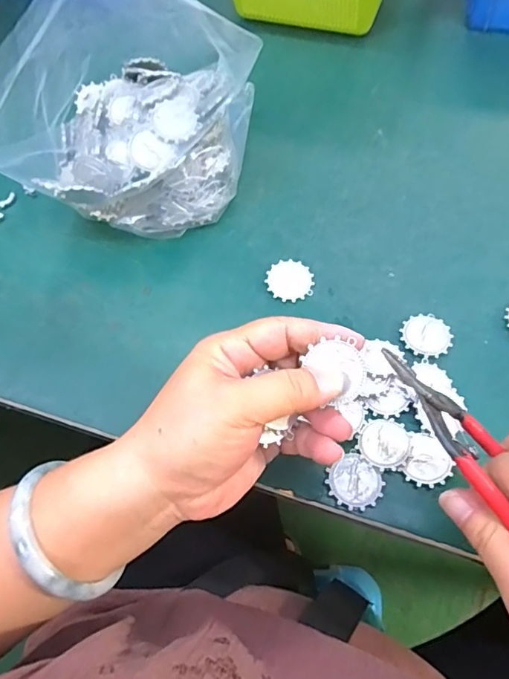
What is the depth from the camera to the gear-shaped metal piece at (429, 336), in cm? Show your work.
Edges: (399, 338), (452, 338)
Physical size across the line of sight ≈ 3.6 cm
Apparent size = 452 − 399 = 53 px
Focal length ≈ 490 px
Depth = focal length × physical size ÷ apparent size = 490 × 3.6 ÷ 53 = 33.3 cm
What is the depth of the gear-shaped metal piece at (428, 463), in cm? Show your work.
Edges: (427, 434), (428, 487)
Physical size across the line of sight ≈ 3.2 cm
Apparent size = √((428 − 427)² + (487 − 434)²) = 53 px
Depth = focal length × physical size ÷ apparent size = 490 × 3.2 ÷ 53 = 29.6 cm
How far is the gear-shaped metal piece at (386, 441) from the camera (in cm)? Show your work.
Edges: (357, 444), (410, 443)
Physical size across the line of sight ≈ 3.2 cm
Apparent size = √((410 − 357)² + (444 − 443)²) = 53 px
Depth = focal length × physical size ÷ apparent size = 490 × 3.2 ÷ 53 = 29.6 cm
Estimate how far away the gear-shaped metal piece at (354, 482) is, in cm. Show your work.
Edges: (335, 463), (375, 505)
Physical size across the line of sight ≈ 3.5 cm
Apparent size = √((375 − 335)² + (505 − 463)²) = 58 px
Depth = focal length × physical size ÷ apparent size = 490 × 3.5 ÷ 58 = 29.6 cm
